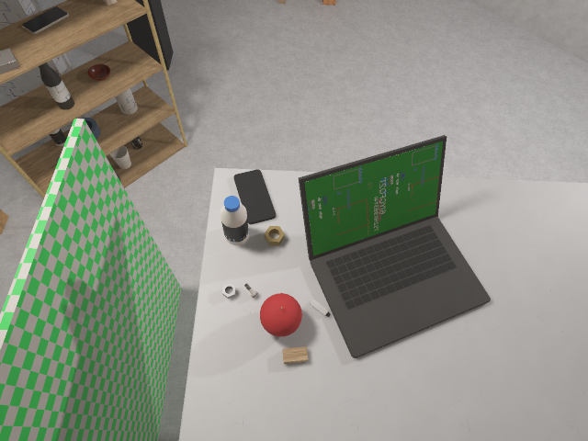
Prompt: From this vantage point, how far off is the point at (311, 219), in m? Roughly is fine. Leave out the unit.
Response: 0.78

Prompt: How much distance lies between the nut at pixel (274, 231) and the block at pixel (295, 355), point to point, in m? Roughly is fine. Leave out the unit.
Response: 0.27

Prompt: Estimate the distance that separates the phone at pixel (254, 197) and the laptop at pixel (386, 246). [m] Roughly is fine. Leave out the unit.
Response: 0.32

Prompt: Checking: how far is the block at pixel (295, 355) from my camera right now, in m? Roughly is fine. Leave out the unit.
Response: 0.73

